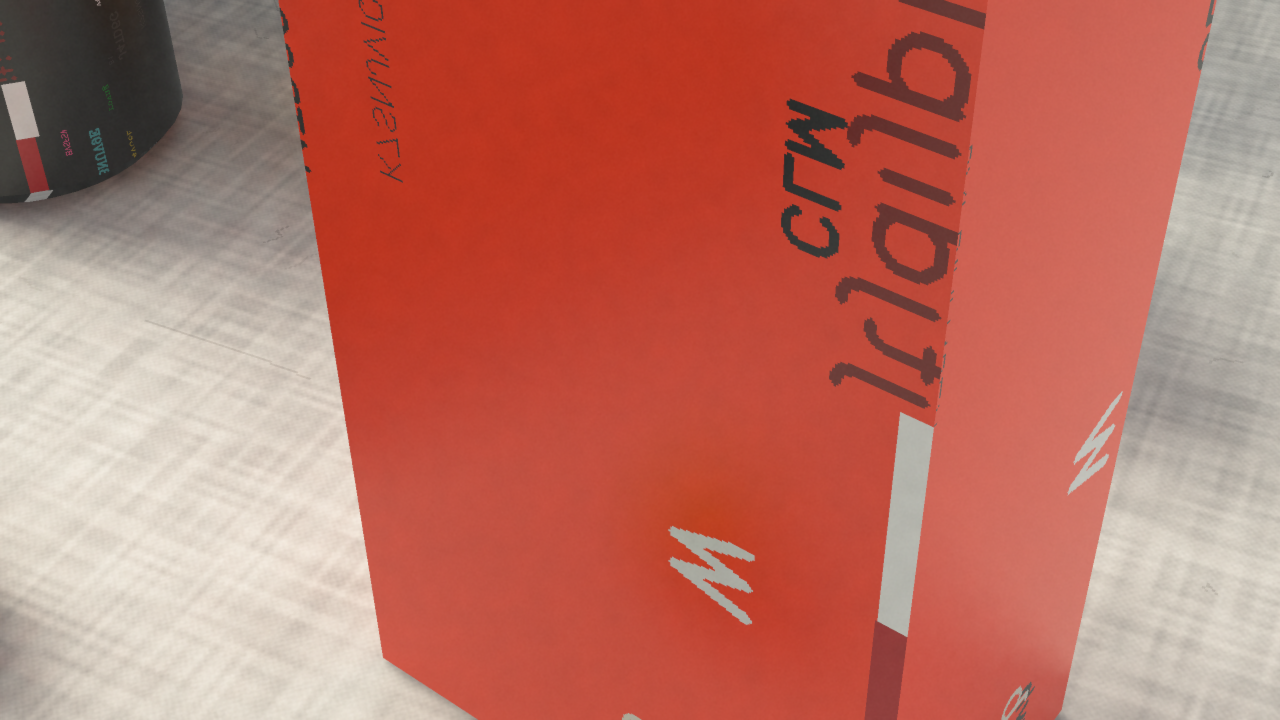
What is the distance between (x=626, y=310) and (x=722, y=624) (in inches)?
1.95

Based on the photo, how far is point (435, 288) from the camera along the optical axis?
0.238 m

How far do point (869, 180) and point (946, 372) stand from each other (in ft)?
0.078

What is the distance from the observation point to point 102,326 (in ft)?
1.268

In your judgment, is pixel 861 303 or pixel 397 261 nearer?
pixel 861 303

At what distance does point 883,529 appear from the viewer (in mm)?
205

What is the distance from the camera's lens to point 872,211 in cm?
18.0

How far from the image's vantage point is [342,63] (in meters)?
0.225

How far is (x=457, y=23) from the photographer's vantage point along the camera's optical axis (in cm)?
20.7

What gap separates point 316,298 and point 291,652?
0.107m

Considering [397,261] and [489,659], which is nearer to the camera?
[397,261]

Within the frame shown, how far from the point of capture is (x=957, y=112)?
0.547 ft

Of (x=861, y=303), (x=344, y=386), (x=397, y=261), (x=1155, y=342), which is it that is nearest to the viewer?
(x=861, y=303)

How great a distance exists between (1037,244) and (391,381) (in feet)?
0.345

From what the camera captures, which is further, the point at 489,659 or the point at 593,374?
the point at 489,659

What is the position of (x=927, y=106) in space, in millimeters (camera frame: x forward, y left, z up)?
(169, -28, 25)

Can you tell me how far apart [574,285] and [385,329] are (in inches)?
1.75

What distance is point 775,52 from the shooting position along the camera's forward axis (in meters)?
0.177

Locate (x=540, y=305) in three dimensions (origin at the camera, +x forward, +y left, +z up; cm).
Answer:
(22.5, 1.3, 0.7)

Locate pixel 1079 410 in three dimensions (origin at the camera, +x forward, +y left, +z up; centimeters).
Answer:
(23.5, -6.0, -0.7)

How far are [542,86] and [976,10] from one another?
61mm

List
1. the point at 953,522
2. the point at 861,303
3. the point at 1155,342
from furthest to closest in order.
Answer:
1. the point at 1155,342
2. the point at 953,522
3. the point at 861,303

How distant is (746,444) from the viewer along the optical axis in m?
0.213
